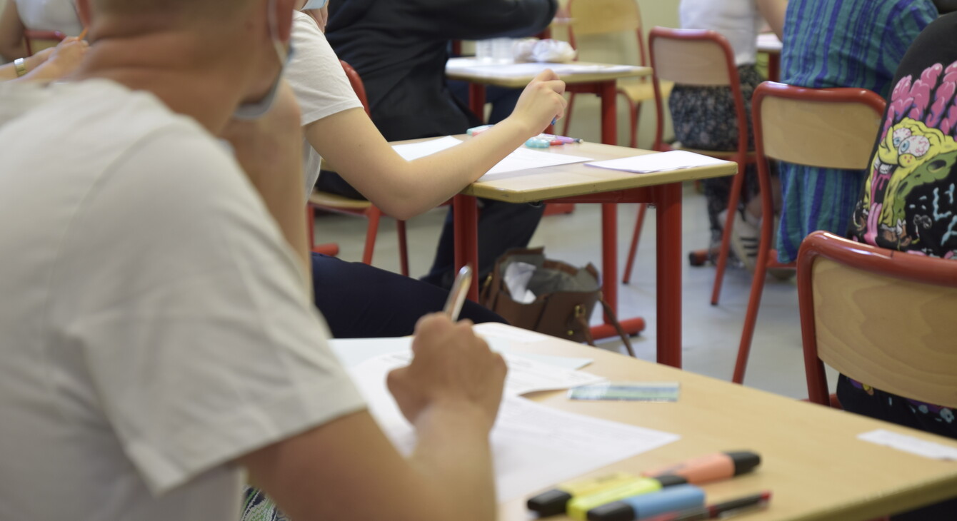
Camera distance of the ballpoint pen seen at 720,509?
That's 108.7 cm.
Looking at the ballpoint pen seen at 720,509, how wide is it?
Probably around 1.0 cm.
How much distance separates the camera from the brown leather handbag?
The brown leather handbag sits about 306.0 cm away.
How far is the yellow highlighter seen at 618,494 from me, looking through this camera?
Its depth is about 108.8 cm.
